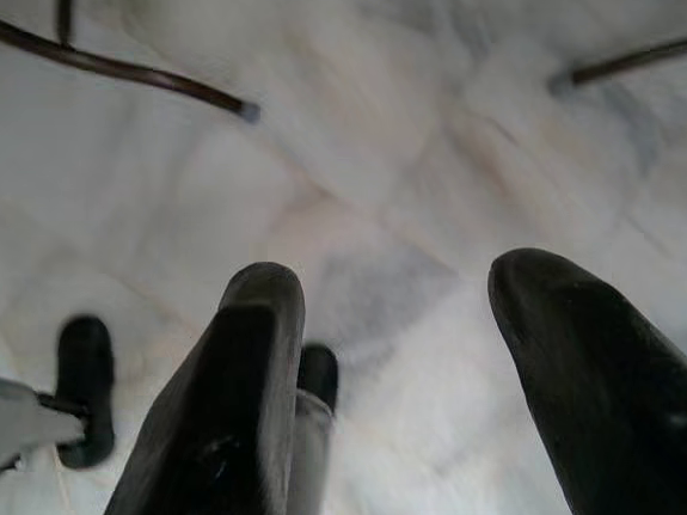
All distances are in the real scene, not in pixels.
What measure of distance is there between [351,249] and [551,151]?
0.321 meters

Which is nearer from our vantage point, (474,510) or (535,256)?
(535,256)

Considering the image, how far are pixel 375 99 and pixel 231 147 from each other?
21.9 centimetres

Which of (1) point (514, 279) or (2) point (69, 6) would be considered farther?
(2) point (69, 6)

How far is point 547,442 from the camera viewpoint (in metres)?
0.079

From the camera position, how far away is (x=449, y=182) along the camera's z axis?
684mm

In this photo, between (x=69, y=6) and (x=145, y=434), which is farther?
(x=69, y=6)

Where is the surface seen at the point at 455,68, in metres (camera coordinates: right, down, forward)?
(0.164, -0.276, 0.704)

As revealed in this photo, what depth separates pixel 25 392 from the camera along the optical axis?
46.9 centimetres

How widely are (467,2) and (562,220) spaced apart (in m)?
0.354

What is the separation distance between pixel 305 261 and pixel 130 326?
25.6cm

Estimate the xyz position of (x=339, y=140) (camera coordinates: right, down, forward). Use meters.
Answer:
(-0.005, -0.167, 0.690)

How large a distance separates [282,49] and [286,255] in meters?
0.303

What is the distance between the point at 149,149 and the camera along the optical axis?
0.690 m

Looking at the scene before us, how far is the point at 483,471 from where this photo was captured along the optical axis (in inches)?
25.43

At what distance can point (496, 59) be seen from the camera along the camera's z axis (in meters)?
0.711

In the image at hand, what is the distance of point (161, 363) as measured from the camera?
0.658 metres

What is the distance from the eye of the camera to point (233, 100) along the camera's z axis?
644 mm

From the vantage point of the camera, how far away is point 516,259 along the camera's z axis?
0.098 m

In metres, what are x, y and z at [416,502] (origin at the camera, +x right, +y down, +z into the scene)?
(0.097, 0.327, 0.643)

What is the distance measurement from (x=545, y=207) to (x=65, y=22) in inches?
25.62

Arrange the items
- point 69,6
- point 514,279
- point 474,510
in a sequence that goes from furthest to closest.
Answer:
point 474,510, point 69,6, point 514,279

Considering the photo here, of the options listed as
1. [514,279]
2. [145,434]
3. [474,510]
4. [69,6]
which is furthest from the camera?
[474,510]
